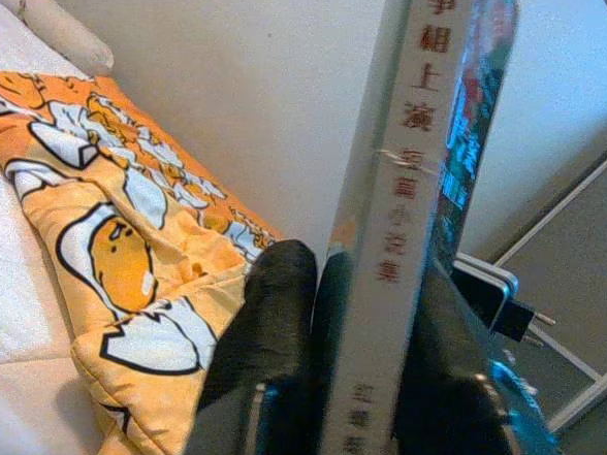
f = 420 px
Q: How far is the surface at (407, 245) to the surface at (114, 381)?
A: They're about 373 millimetres apart.
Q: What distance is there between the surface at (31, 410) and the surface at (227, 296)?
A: I'd say 328 millimetres.
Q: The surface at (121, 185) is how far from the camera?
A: 611 millimetres or so.
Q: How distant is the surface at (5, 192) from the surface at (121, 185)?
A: It comes to 138 millimetres.
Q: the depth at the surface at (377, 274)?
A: Depth: 60 millimetres.
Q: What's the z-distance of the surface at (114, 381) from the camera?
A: Roughly 362 millimetres.
